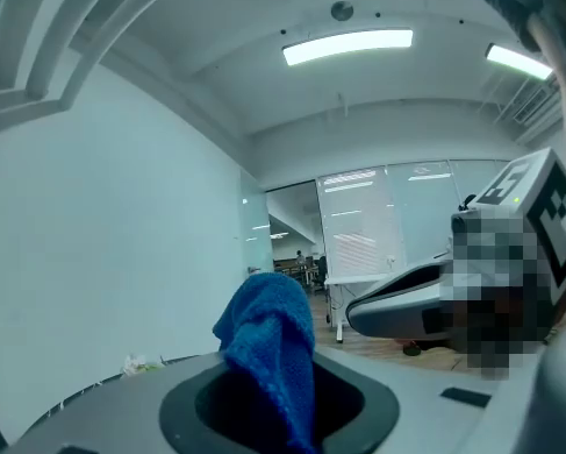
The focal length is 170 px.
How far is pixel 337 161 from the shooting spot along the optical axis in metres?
2.64

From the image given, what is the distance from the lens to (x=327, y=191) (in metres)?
2.76

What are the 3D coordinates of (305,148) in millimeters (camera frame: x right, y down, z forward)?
(363, -1280, 2801)

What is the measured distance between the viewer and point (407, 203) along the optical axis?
2.31 m

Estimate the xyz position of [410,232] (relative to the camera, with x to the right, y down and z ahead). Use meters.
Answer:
(1.829, 0.022, 2.247)

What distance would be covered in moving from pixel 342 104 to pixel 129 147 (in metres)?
2.90

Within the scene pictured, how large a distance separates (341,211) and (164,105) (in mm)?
2527

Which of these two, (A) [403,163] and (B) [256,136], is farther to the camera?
(B) [256,136]

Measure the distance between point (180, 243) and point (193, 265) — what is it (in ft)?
0.66

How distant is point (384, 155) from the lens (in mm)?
2418

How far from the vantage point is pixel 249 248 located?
2.13 m

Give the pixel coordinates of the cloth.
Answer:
[276, 345]

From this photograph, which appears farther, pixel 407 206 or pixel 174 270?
pixel 407 206

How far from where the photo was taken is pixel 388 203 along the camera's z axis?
2412mm

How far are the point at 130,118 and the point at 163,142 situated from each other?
12.77 inches

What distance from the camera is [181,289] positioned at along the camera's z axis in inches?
42.27

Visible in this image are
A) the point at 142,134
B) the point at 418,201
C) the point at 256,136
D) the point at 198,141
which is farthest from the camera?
the point at 256,136

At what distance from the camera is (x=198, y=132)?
168.5 cm
